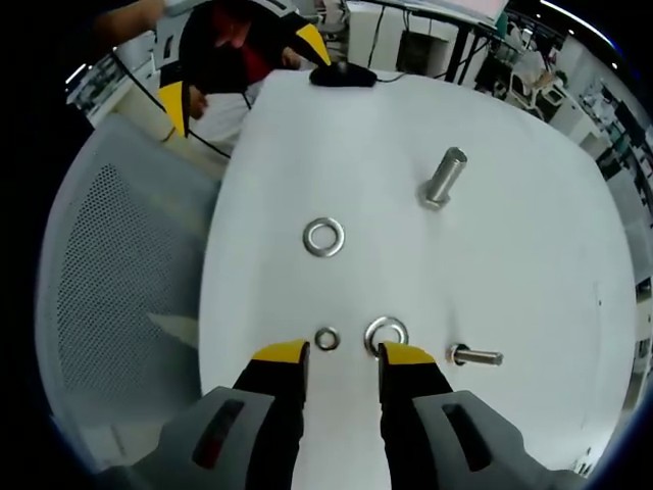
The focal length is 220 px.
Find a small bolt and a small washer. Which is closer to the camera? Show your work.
Small bolt: pixel (475, 355), depth ≈ 11.3 cm
Small washer: pixel (328, 338), depth ≈ 15.8 cm
Compare the depths: 11.3 < 15.8
Answer: small bolt
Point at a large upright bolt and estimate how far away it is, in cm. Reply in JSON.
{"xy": [445, 175], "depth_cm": 15.5}
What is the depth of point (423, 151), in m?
0.225
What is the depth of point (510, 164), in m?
0.225
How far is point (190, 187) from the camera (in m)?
0.185
